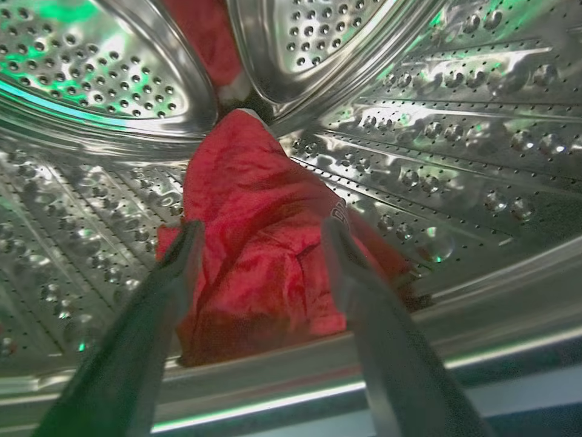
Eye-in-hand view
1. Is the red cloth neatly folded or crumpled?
Crumpled
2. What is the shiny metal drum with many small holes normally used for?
Washing or spinning laundry
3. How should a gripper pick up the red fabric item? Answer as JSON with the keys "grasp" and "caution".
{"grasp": "pinch a raised fold of the fabric and lift slowly", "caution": "avoid scraping the jaws against the metal surface"}
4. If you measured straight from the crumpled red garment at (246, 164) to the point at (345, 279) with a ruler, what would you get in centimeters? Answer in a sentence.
Taking depth into account, the crumpled red garment at (246, 164) and the point at (345, 279) are 18.8 cm apart.
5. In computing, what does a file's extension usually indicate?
It usually indicates the file's type or format.
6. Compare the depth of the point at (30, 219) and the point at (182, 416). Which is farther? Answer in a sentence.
Of the point at (30, 219) and the point at (182, 416), the one farther from the camera is the point at (30, 219).
